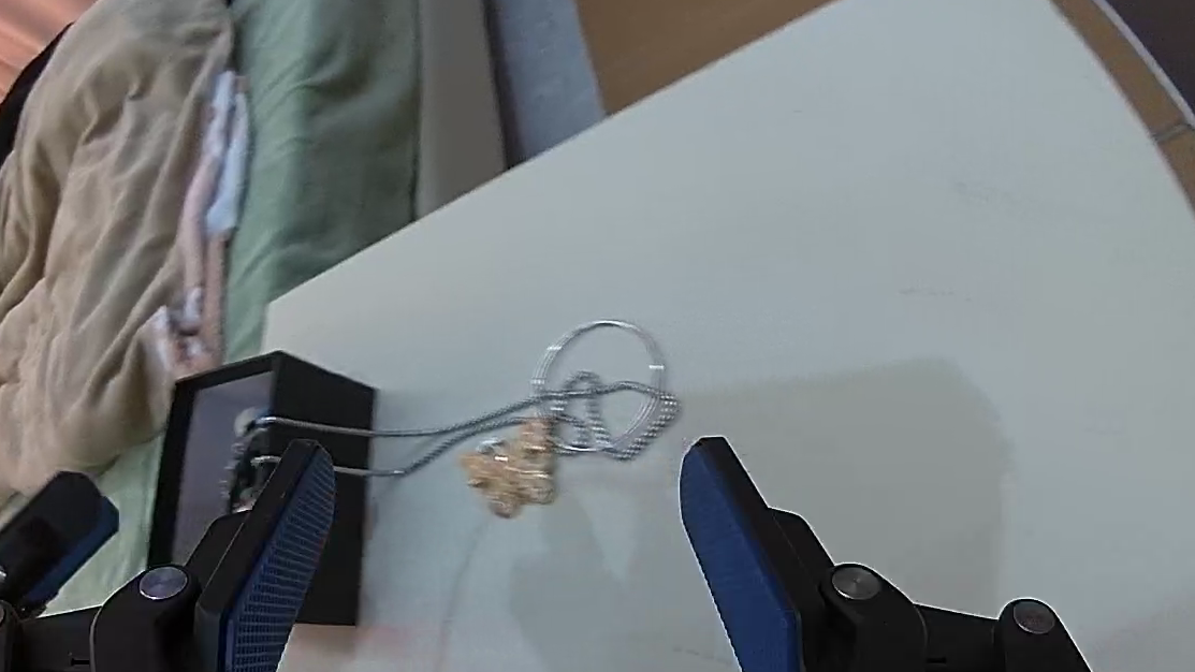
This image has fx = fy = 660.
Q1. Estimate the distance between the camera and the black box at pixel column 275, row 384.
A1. 26.3 cm

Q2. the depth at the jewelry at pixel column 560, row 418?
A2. 24.3 cm

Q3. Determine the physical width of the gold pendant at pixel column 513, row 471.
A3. 2.6 cm

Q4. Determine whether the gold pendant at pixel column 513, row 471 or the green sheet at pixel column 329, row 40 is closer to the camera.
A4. The gold pendant

